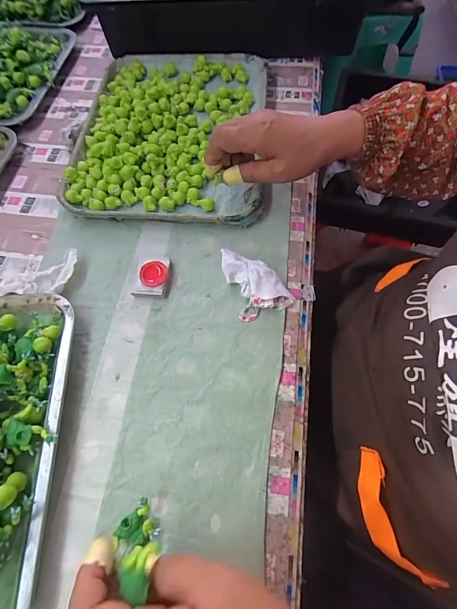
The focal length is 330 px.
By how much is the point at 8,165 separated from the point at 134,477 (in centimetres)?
47.7

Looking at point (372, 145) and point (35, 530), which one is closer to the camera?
point (35, 530)

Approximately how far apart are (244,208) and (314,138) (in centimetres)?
11.5

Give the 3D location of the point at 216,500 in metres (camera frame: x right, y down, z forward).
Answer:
(-0.011, 0.171, 0.290)

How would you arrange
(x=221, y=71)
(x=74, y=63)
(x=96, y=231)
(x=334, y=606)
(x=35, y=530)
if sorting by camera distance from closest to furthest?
(x=35, y=530), (x=334, y=606), (x=96, y=231), (x=221, y=71), (x=74, y=63)

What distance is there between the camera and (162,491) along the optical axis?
295 millimetres

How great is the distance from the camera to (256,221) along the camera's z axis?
1.363 ft

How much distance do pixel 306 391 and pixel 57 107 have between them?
0.602 meters

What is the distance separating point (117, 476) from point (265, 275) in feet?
0.799

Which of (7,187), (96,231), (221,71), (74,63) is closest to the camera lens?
(96,231)

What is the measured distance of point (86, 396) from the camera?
334 millimetres

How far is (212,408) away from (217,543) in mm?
108

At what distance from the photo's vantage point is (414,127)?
338 mm

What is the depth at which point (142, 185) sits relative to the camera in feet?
1.446

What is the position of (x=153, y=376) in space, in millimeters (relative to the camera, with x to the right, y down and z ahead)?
(-76, 74, 340)

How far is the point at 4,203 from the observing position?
46.2cm

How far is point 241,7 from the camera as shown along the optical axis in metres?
0.519

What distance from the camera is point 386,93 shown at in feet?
1.172

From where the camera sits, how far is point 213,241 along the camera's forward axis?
409mm

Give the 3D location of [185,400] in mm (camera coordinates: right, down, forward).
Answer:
(-42, 95, 328)

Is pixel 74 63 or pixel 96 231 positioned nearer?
pixel 96 231

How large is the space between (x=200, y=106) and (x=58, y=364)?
436mm

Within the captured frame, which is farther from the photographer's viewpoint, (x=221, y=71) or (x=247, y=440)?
(x=221, y=71)
